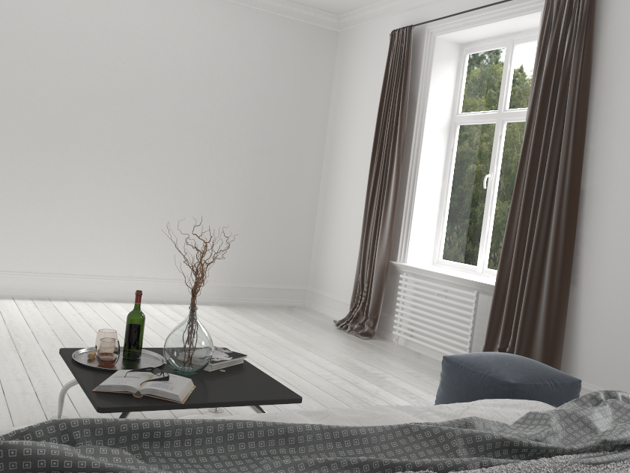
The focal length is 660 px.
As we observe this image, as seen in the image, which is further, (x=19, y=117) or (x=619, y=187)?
(x=19, y=117)

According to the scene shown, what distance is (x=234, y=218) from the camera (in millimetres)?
6523

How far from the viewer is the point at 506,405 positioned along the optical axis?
86.3 inches

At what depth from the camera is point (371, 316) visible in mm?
5743

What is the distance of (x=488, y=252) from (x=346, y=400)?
2.11m

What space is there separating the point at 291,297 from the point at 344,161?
1518 millimetres

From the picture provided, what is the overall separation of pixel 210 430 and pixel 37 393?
88.6 inches

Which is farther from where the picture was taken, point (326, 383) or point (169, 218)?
point (169, 218)

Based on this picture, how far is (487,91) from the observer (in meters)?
5.49

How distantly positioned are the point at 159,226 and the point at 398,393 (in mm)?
3023

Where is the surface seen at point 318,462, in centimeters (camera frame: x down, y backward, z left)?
(46, -137, -1)

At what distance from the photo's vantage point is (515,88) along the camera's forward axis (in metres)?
5.23

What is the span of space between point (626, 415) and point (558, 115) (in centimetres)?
269

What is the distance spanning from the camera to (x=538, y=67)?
14.5ft

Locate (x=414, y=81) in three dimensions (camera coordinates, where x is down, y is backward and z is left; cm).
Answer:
(-134, -575, -86)

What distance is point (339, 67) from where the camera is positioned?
6.83m

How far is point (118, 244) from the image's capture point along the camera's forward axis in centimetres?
598

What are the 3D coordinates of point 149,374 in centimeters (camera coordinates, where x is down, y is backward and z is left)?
(54, -262, 65)

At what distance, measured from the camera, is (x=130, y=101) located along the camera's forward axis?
5898 millimetres

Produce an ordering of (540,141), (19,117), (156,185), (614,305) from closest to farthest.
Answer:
(614,305) → (540,141) → (19,117) → (156,185)

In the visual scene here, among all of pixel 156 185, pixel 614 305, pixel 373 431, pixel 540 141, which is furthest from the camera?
pixel 156 185

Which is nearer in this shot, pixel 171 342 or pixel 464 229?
pixel 171 342

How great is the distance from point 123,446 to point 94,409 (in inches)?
79.2
